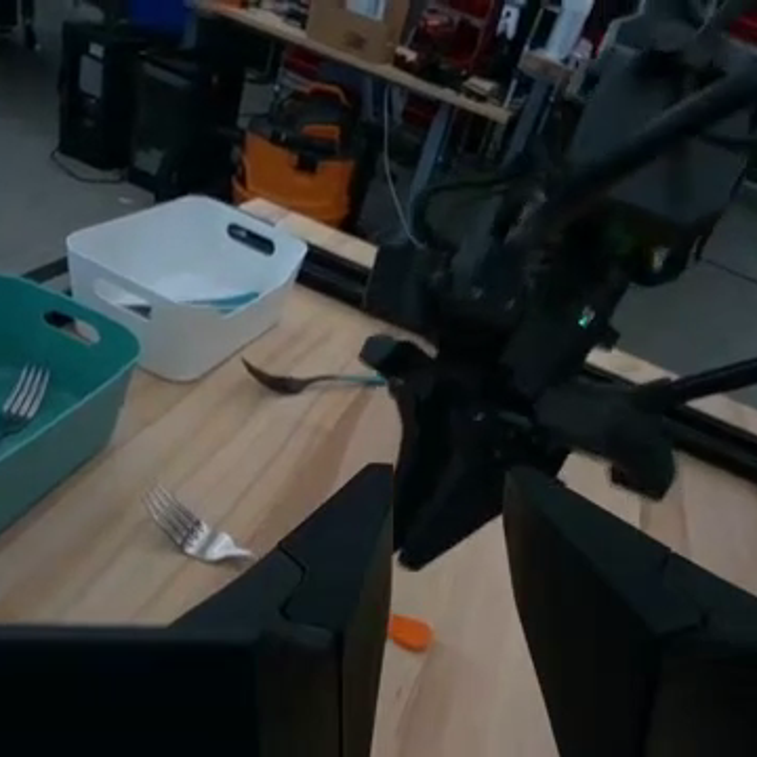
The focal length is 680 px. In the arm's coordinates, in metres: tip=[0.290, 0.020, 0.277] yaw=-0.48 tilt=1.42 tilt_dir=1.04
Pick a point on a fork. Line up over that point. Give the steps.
Fork: at (205, 543)
Going straight down, the gripper lands: below the picture
Gap right in the picture: about -0.054 m
Gap up in the picture: about 0.248 m
Picture right, in the arm's axes = (cos(yaw), sin(yaw)) = (cos(-0.48), sin(-0.48)) = (0.887, -0.462)
Picture up, in the arm's axes = (-sin(yaw), cos(yaw)) = (0.462, 0.887)
Move = gap right * picture right + gap up * picture up = -0.054 * (0.887, -0.462) + 0.248 * (0.462, 0.887) = (0.067, 0.245) m
New position = tip + move = (0.290, 0.020) + (0.067, 0.245) = (0.357, 0.265) m
Length of the move = sqrt(0.067^2 + 0.245^2) = 0.254 m
Lined up to begin with (within 0.02 m)? 0.254 >= 0.02, so no
